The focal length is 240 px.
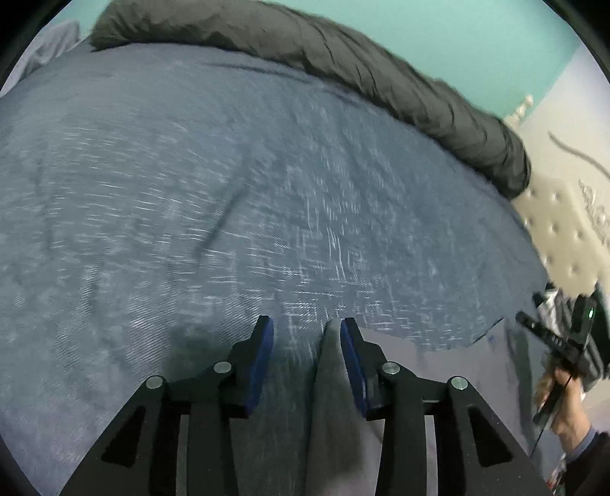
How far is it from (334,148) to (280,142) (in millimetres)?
86

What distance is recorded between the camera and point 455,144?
631 millimetres

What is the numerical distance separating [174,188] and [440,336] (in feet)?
0.902

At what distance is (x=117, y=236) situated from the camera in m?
0.120

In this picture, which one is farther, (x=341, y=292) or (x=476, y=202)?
(x=476, y=202)

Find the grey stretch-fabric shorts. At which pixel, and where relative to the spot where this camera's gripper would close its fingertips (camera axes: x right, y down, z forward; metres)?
(439,366), offset (0.123, 0.064, 0.042)

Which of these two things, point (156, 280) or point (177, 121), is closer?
point (156, 280)

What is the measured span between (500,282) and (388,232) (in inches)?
12.91

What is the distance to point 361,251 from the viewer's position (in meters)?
0.208

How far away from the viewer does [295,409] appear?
0.117 meters

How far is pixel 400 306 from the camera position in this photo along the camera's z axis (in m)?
0.193

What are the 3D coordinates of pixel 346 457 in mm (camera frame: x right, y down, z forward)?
(26, 124, 106)

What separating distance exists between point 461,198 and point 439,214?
21.6cm

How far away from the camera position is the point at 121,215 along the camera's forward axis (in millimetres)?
127

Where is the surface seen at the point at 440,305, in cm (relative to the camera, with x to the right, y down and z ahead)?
(14.8, 5.1, 22.1)

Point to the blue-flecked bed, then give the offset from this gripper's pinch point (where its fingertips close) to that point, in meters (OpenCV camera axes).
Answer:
[229, 191], offset (-0.061, -0.090, 0.047)

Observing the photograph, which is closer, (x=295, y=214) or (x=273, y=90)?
(x=295, y=214)

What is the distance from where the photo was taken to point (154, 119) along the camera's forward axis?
7.35 inches

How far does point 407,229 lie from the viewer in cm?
26.6
